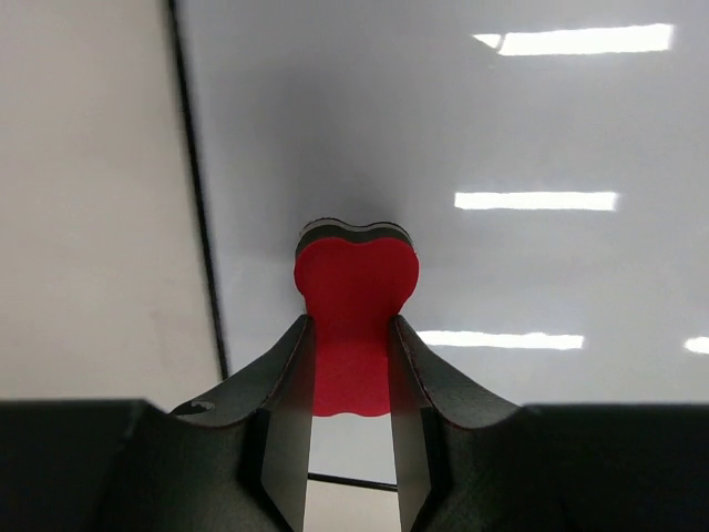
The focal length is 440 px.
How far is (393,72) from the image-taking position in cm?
14.0

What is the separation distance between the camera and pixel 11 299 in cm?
21.3

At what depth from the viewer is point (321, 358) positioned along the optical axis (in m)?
0.138

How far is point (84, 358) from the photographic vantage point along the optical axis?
9.00 inches

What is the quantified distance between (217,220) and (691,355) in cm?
20.0

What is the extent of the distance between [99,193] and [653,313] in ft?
0.741

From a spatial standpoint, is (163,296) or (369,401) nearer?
(369,401)

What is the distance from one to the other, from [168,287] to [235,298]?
3.1 cm

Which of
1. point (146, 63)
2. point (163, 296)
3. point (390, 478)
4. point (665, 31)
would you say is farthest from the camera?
point (390, 478)

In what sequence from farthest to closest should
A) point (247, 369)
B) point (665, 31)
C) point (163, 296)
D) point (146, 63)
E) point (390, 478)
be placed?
point (390, 478), point (163, 296), point (146, 63), point (665, 31), point (247, 369)

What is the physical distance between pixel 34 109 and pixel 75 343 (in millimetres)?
119

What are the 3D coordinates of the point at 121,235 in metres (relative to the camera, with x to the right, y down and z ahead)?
(-0.102, -0.016, 0.186)

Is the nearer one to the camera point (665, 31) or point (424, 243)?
point (665, 31)

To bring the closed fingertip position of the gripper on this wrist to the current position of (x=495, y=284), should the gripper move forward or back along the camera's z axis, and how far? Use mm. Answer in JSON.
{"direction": "forward", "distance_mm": 24}

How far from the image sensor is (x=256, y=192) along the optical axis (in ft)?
0.549

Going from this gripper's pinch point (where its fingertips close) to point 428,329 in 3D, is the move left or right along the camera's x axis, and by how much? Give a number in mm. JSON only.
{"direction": "right", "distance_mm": 32}

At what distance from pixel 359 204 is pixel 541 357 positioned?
0.339 feet

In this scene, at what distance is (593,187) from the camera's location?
5.85 inches

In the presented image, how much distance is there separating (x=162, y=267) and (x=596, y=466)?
0.191 m

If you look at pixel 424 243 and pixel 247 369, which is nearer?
pixel 247 369

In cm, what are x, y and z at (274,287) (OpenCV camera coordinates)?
(-3.6, 0.6, 18.9)

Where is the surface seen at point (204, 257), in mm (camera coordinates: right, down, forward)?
(-65, -7, 185)

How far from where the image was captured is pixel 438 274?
0.175 m

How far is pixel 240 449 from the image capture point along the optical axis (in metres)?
0.051

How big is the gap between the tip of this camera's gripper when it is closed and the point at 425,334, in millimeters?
53

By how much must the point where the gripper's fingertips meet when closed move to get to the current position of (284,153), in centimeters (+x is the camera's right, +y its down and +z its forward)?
(-2.5, -6.1, 0.9)

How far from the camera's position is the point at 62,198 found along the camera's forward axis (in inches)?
7.01
